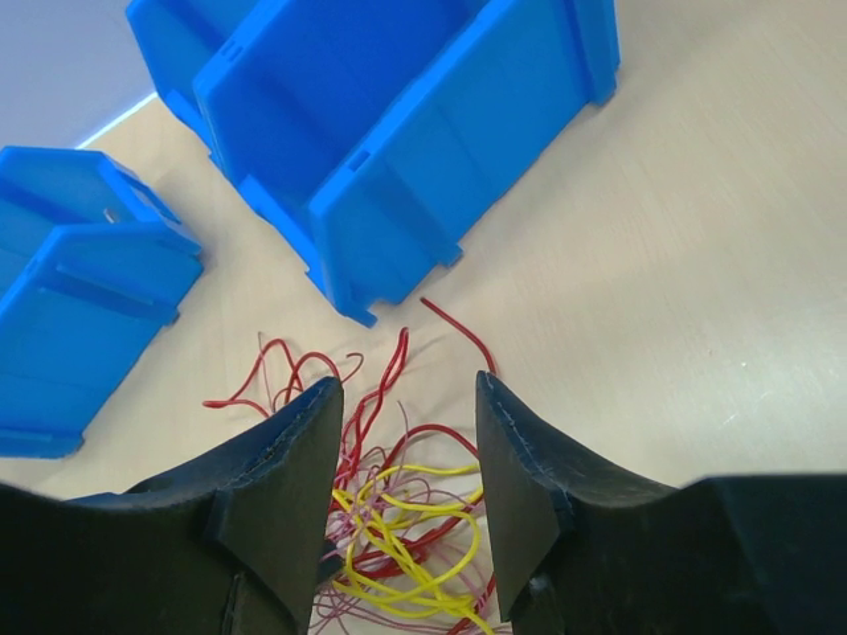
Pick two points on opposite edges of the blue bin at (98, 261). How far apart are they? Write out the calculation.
Physical size ≈ 21.4 cm
Opposite edges: (101, 154), (101, 405)
Size in the image = 405 - 154 = 251 px
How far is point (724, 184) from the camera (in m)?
0.272
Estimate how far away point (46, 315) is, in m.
0.356
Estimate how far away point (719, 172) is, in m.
0.276
